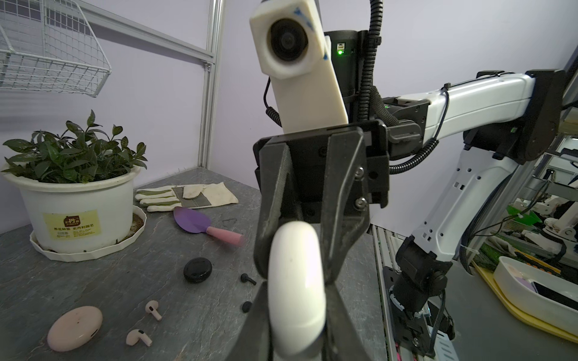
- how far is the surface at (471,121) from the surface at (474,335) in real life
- 43.4 centimetres
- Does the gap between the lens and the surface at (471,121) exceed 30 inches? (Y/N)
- N
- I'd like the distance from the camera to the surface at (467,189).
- 34.5 centimetres
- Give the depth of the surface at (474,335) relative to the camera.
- 42.6 centimetres
